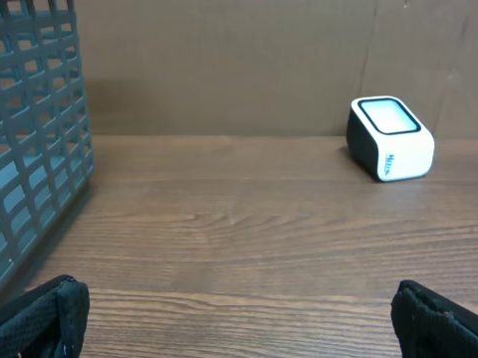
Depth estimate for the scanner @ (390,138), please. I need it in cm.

I'd say 44.4 centimeters.

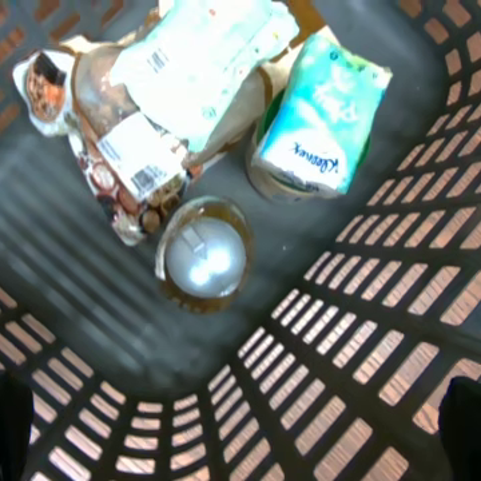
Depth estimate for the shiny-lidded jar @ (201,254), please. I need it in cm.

I'd say 16.4 centimeters.

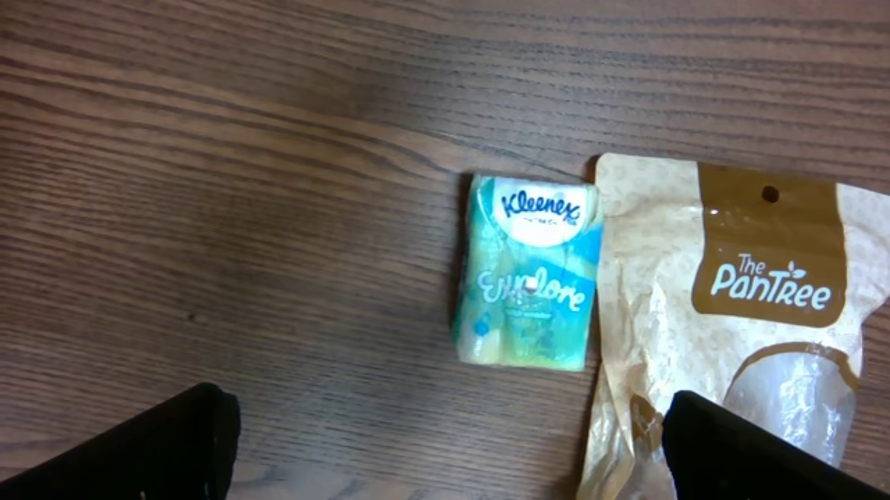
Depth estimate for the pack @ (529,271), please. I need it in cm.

I'd say 17.2 centimeters.

